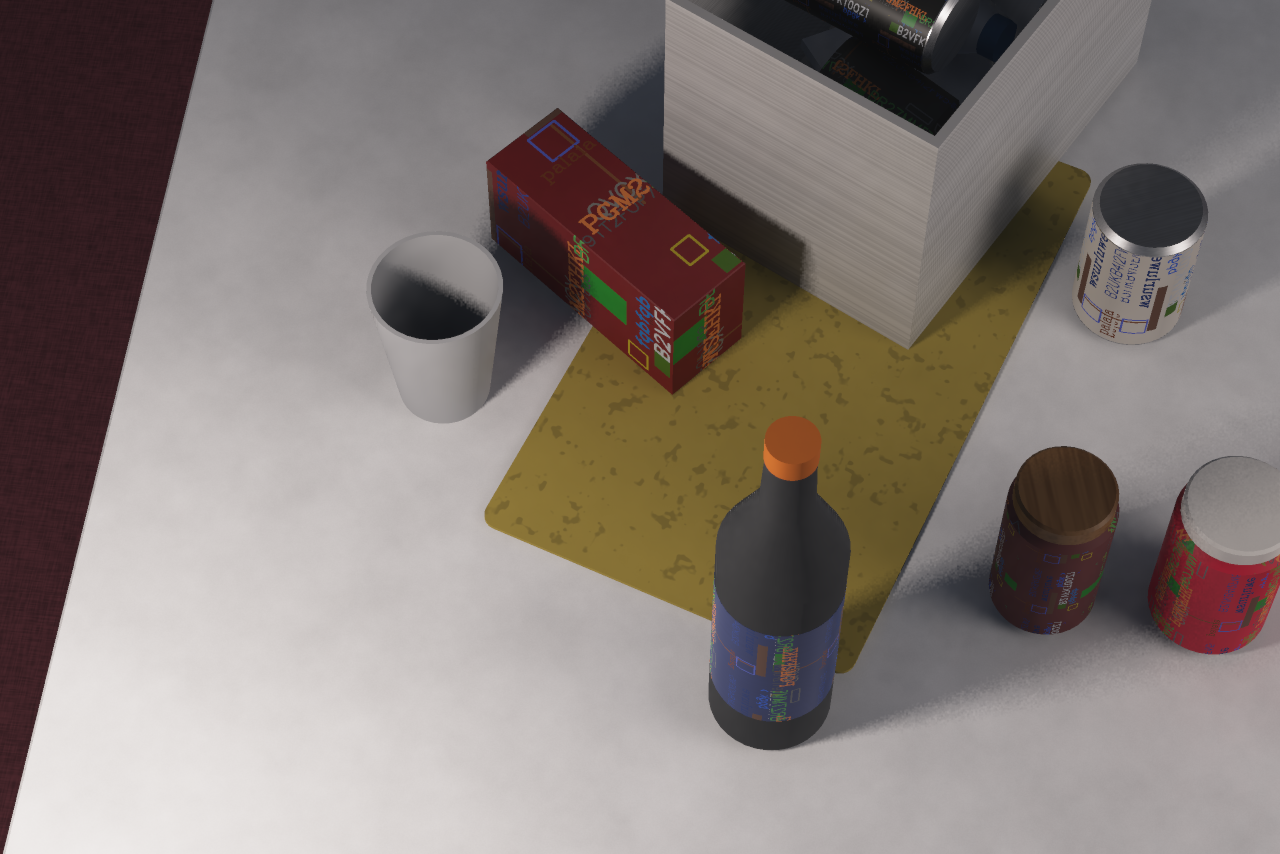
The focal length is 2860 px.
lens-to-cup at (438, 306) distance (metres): 1.87
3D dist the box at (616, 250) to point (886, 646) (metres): 0.31
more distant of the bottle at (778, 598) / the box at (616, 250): box
